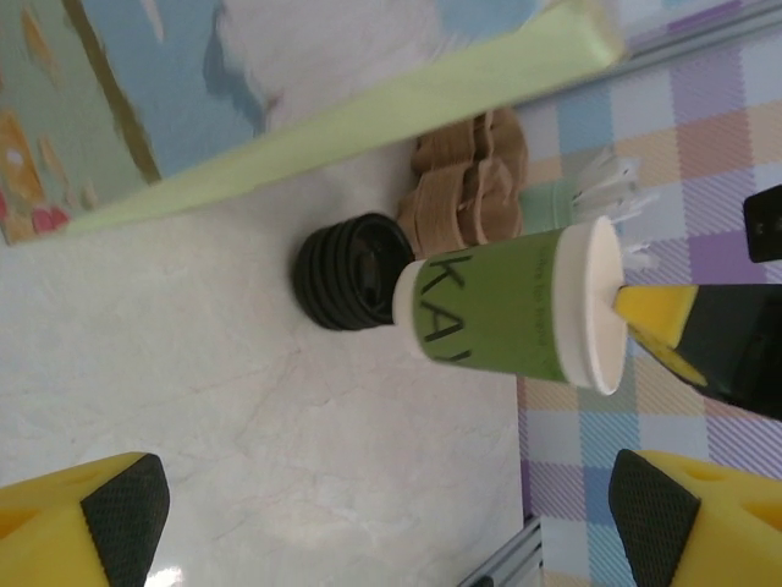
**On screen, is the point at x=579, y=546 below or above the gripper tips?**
below

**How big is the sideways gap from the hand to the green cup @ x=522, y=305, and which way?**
right: 6.4 centimetres

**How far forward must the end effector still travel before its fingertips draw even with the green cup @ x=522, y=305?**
approximately 13.1 centimetres

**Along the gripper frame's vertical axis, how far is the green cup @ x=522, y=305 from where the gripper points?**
down: 3.0 centimetres

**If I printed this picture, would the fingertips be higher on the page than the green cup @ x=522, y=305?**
no

